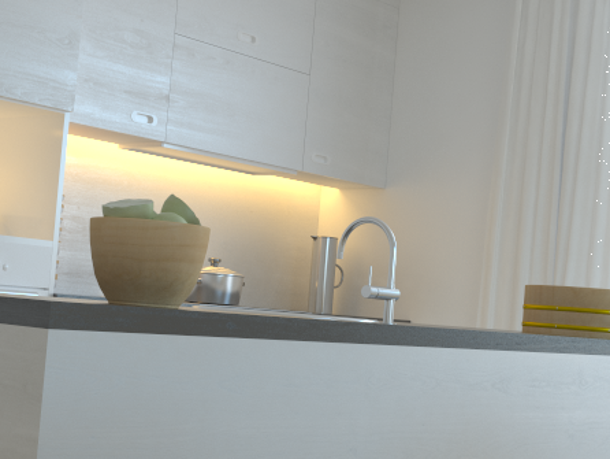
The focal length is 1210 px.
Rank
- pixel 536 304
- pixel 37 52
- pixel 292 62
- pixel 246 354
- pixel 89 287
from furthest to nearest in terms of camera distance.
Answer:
pixel 292 62 → pixel 89 287 → pixel 37 52 → pixel 536 304 → pixel 246 354

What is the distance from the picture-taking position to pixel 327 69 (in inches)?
209

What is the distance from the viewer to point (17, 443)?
1.73 meters

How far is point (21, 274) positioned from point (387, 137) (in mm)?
2272

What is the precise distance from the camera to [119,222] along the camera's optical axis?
1.98 m

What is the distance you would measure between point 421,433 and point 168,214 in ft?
2.42

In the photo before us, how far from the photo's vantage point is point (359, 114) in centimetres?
548

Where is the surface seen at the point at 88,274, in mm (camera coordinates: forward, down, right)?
(4807, 179, -861)

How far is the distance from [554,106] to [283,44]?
1158mm

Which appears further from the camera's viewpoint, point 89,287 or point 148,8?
point 89,287

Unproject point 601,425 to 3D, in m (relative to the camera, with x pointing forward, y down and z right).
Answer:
(3.01, 0.49, 0.74)

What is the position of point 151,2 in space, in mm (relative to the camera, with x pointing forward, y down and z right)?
(4515, -844, -572)

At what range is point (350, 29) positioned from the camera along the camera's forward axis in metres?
5.42

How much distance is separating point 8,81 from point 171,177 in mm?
1409

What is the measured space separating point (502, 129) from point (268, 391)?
3324 millimetres

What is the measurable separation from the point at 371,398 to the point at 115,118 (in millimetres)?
2372

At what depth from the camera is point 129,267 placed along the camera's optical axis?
198cm

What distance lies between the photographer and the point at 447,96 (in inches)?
215

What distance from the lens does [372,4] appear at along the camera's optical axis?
18.2 ft

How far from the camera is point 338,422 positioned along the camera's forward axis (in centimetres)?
221

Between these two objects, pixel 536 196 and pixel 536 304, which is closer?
pixel 536 304

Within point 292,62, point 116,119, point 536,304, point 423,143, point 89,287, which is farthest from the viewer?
point 423,143

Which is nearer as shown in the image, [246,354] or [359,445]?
[246,354]
